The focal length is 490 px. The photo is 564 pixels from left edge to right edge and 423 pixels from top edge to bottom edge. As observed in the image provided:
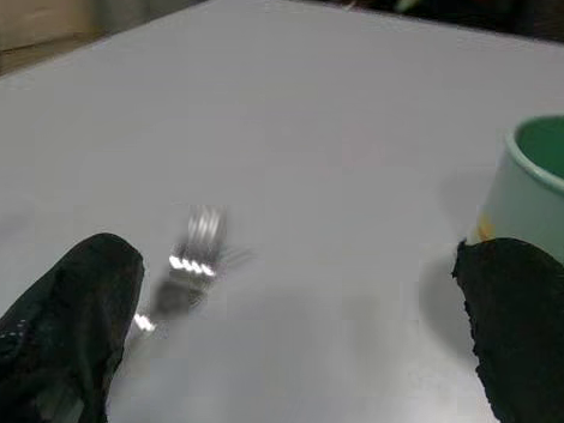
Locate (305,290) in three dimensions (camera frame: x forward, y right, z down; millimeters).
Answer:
(264, 12, 43)

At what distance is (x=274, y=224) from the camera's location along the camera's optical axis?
304 millimetres

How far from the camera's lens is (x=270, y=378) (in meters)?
0.224

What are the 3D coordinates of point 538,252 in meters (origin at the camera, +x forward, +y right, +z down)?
(0.085, 0.044, 0.007)

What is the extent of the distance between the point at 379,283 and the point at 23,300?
8.70 inches

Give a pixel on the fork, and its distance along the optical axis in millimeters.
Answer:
(187, 265), 276 millimeters

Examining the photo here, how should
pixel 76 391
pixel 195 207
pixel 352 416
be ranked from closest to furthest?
1. pixel 76 391
2. pixel 352 416
3. pixel 195 207

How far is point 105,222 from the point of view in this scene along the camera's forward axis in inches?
12.01

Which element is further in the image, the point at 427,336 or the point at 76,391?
the point at 427,336

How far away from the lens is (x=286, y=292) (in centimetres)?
26.3

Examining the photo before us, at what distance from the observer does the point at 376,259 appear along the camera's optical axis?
0.926 ft

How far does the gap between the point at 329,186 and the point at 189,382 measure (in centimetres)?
16.7

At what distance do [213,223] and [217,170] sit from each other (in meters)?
0.060

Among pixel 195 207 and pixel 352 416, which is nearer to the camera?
pixel 352 416

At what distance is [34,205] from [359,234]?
8.51 inches

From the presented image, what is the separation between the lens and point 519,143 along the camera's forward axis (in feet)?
0.840

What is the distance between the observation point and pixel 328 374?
226mm

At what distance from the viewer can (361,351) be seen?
0.236 metres
